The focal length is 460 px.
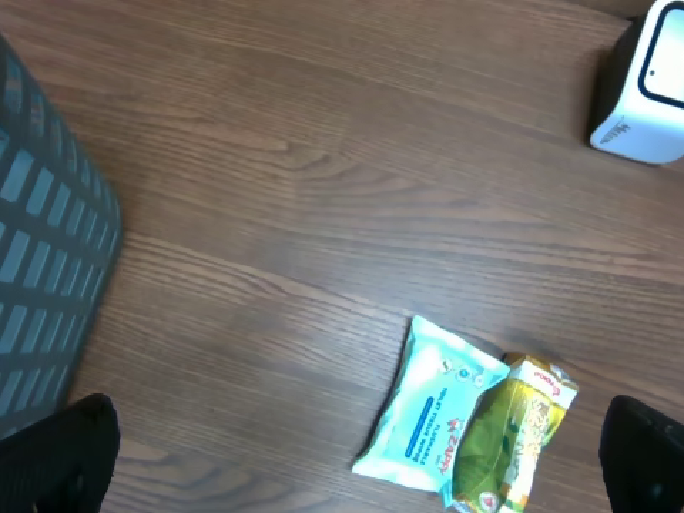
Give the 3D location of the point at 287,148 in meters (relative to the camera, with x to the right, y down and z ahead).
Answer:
(-0.051, -0.100, 0.431)

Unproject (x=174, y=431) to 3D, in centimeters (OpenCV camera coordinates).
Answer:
(-13.4, 14.0, 37.3)

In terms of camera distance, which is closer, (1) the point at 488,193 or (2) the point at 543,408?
(2) the point at 543,408

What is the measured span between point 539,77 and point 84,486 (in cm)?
50.9

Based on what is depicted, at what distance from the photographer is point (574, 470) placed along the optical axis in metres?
0.385

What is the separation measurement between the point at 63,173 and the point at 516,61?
1.385 feet

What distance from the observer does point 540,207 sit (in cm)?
43.6

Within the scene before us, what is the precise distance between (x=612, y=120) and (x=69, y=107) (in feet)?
1.630

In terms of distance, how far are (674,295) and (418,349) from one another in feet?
0.852

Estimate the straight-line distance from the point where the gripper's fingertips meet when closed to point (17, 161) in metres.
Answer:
0.216

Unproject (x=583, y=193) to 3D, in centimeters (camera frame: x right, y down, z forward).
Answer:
(23.5, -6.2, 44.2)

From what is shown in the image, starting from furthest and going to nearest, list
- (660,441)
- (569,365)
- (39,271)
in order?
1. (569,365)
2. (39,271)
3. (660,441)

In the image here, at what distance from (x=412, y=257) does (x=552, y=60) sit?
0.858 ft

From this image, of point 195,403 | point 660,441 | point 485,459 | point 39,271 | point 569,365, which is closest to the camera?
point 660,441

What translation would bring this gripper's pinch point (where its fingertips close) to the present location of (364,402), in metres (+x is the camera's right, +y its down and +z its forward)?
(0.017, 0.088, 0.292)

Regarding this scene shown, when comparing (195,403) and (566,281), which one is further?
(566,281)

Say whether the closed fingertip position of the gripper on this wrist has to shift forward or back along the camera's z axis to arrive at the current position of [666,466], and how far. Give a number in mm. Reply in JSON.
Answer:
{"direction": "back", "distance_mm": 22}

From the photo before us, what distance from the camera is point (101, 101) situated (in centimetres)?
42.9

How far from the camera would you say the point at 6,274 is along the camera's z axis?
9.35 inches

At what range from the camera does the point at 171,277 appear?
0.399 metres

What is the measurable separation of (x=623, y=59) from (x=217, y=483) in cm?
51.6

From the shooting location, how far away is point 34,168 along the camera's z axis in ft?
0.784

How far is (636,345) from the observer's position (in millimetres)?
413

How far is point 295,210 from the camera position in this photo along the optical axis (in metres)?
0.419

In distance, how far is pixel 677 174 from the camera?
0.454 meters

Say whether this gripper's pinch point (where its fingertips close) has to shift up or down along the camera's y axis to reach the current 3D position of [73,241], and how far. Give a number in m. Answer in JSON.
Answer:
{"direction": "up", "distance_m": 0.044}

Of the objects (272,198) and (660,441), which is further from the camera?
(272,198)
